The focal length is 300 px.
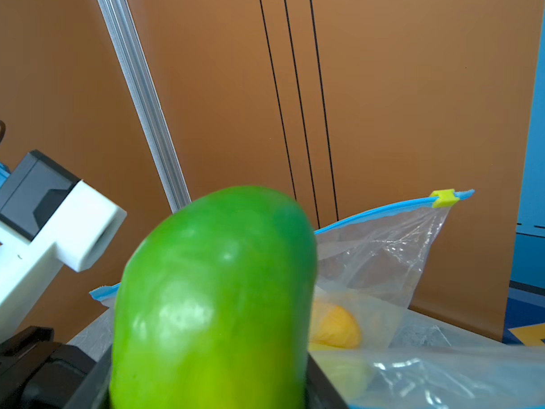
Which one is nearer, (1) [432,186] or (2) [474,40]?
(2) [474,40]

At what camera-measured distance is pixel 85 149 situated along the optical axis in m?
0.56

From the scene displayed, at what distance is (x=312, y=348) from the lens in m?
0.35

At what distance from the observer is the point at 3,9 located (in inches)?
16.12

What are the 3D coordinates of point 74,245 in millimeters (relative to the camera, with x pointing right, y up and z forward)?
(-83, -17, 113)

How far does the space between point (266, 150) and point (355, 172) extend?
15.4cm

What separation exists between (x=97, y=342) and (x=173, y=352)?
608mm

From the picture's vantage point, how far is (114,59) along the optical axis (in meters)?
0.58

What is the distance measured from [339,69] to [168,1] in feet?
1.08

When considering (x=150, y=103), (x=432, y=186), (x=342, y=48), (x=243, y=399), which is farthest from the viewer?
(x=150, y=103)

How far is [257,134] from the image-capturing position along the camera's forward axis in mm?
541

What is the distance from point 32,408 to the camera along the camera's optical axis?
9.9 centimetres

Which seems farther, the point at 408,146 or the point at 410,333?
the point at 410,333

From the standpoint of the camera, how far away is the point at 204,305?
0.206ft

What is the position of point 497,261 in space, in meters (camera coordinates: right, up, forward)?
(0.263, -0.062, 0.439)

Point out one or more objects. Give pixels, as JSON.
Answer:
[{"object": "open bag", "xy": [386, 249]}]

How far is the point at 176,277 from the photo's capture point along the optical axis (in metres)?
0.06

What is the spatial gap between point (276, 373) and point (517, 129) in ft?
1.29
